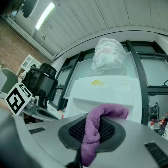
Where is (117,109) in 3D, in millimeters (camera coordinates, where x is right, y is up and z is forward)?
(58, -45, 74)

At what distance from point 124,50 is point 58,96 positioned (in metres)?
1.961

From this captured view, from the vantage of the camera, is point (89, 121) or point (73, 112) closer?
point (89, 121)

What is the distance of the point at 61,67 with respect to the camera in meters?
2.302

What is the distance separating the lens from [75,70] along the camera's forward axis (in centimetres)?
165.5

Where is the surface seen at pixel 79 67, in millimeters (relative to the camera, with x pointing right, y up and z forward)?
(-149, 519, 1628)

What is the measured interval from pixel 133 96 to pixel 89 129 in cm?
14.6

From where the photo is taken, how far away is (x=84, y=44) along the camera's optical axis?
169.8 cm

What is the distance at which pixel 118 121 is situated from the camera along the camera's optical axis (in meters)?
0.053

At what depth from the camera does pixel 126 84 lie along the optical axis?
0.439 feet

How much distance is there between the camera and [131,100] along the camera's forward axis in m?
0.108

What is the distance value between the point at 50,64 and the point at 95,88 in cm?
359.2

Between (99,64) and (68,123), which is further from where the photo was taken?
(99,64)

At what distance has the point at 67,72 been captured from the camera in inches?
74.07

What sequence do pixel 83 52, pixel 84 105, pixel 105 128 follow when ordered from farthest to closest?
pixel 83 52, pixel 84 105, pixel 105 128

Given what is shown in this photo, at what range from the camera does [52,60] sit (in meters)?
2.916

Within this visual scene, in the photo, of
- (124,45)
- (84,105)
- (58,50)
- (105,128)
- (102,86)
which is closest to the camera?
(105,128)

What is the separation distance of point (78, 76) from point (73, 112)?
4.116ft

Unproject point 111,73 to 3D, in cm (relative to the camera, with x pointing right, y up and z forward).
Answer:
(14.6, 5.6, 25.6)

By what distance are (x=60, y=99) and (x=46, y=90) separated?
1.788ft

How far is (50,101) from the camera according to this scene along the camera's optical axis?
1.827 meters

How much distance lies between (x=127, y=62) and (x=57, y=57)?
3263mm

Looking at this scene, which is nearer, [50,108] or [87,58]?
[50,108]
